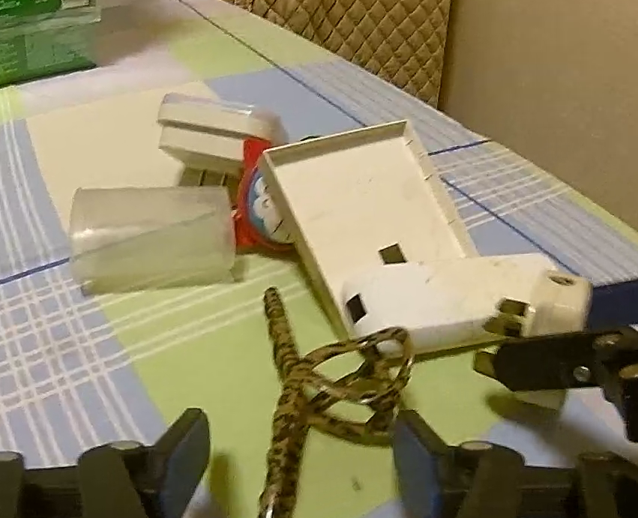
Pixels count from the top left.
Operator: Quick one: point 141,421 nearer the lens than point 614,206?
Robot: yes
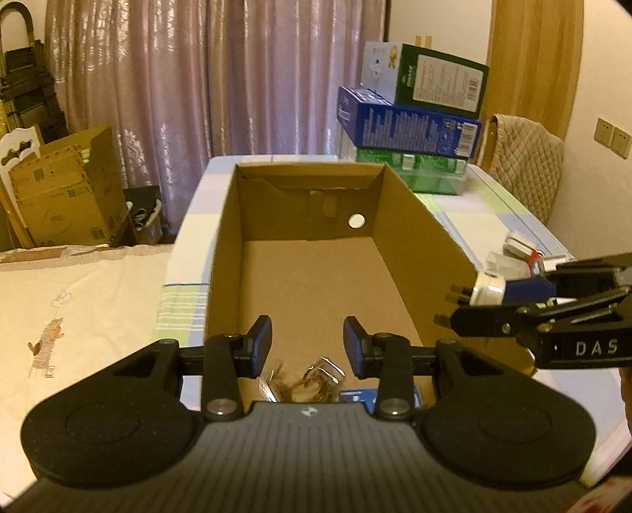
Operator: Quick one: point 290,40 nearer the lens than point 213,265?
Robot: no
